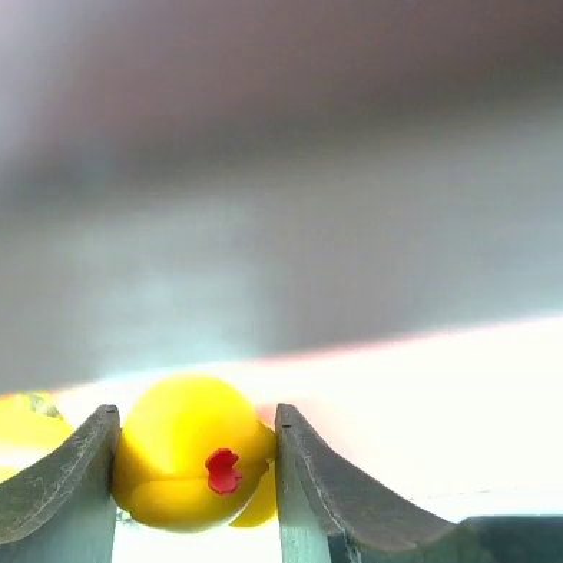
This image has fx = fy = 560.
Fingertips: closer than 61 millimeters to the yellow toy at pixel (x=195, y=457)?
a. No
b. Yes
b. Yes
